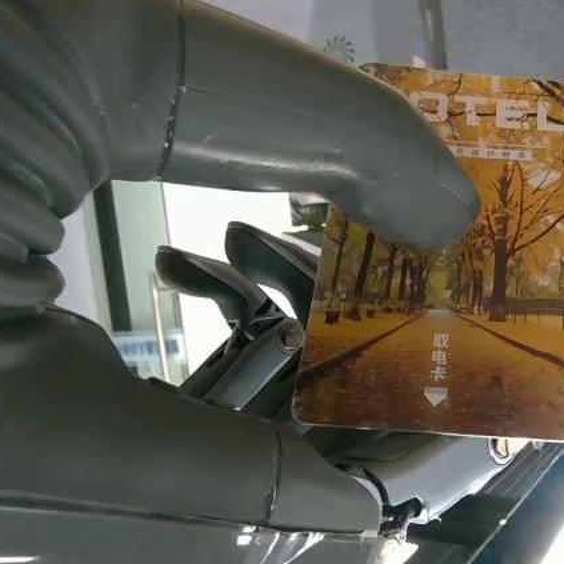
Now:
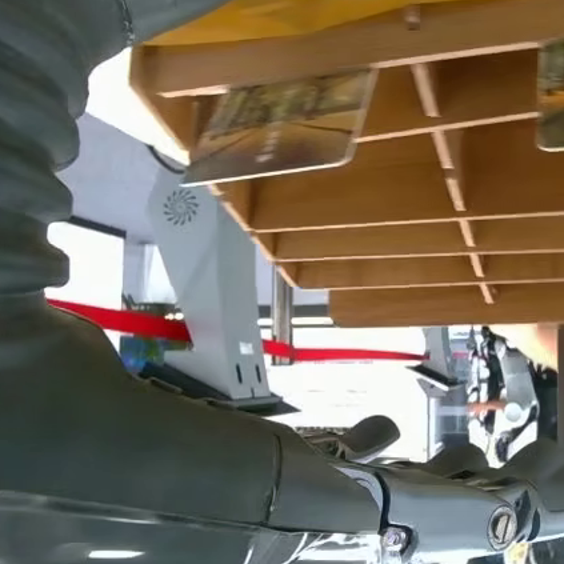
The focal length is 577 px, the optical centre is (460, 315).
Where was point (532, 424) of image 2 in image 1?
out of view
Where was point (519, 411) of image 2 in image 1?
out of view
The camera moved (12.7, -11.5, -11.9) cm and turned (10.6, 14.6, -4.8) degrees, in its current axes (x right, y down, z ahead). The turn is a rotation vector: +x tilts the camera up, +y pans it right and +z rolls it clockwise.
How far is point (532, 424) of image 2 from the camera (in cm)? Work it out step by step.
Match in image 1: out of view, so can't triangulate
Depth by eye ~ 201.8 cm
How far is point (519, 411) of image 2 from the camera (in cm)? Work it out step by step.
Match in image 1: out of view, so can't triangulate
Depth by eye ~ 199.0 cm
